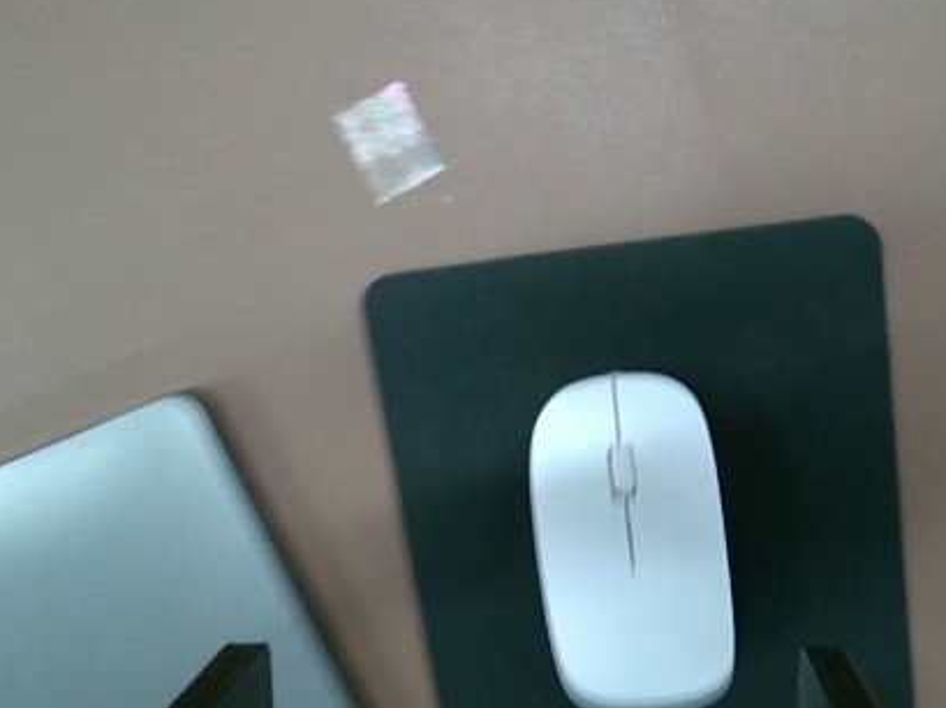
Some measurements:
Q: Is the mouse at 630,542 on the left or right of the gripper as seen in the photo? Reply in plain English.
A: That's right.
Q: how far is the mouse at 630,542 in front of gripper along the direction its pointing
I need it in metres. Roughly is fine. Reply in plain English.
A: Still 0.11 meters.
